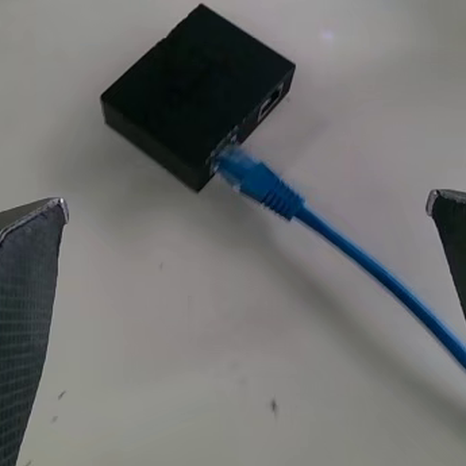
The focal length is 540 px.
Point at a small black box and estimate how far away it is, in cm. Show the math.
Pixel: (207, 84)
Edges: (143, 150), (248, 34)
Size in pixels = √((248 − 143)² + (150 − 34)²) = 156 px
Physical size ≈ 5.9 cm
Distance = focal length × physical size ÷ size in pixels = 540 × 5.9 ÷ 156 = 20.4 cm
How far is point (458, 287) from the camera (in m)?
0.09
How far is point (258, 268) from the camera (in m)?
0.18
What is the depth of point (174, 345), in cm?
16.9
